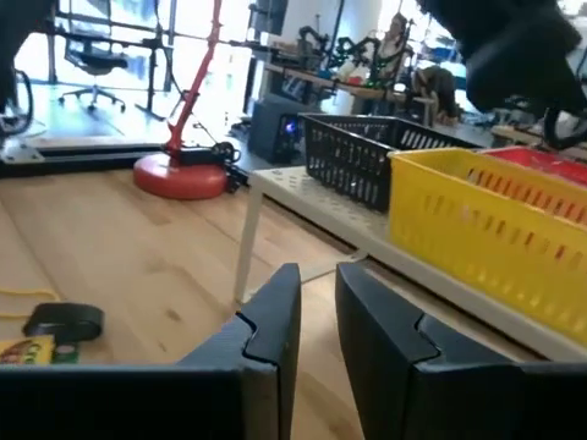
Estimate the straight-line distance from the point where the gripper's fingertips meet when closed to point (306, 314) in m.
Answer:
0.306

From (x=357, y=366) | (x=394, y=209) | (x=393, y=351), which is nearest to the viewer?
(x=393, y=351)

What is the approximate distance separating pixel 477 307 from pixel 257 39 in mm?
4243

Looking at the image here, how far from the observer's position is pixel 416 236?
0.803 ft

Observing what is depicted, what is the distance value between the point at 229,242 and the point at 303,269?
103 millimetres

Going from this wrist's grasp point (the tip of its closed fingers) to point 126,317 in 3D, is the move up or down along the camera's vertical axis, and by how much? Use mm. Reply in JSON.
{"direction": "down", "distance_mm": 68}

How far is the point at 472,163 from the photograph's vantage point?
1.013 ft

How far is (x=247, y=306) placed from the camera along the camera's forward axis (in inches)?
3.09

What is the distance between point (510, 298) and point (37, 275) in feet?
1.297

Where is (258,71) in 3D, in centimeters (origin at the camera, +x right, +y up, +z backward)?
(-36.3, 154.5, -411.2)

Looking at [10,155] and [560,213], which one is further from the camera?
[10,155]

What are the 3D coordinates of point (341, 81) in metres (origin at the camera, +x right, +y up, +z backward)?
(0.428, 1.232, -3.525)

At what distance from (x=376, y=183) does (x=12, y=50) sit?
0.454 m

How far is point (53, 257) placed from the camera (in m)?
0.404

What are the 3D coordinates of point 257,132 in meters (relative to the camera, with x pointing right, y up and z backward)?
(-0.339, 0.820, -3.721)

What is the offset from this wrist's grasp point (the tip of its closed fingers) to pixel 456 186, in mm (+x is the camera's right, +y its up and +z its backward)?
(79, 36, -105)

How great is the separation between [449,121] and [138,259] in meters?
4.607

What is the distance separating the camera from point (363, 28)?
412.8 cm

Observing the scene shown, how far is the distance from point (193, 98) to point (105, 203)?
228 millimetres

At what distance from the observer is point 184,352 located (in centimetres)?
32.6

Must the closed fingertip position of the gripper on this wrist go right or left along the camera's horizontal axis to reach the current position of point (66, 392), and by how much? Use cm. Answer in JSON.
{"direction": "left", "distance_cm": 2.8}

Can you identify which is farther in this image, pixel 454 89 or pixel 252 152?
pixel 454 89

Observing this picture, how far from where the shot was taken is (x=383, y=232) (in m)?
0.285

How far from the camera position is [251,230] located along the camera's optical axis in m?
0.364

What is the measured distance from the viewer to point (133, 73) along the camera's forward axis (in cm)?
408.3

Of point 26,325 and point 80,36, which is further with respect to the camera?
point 80,36

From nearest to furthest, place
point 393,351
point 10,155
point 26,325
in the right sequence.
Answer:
point 393,351
point 26,325
point 10,155
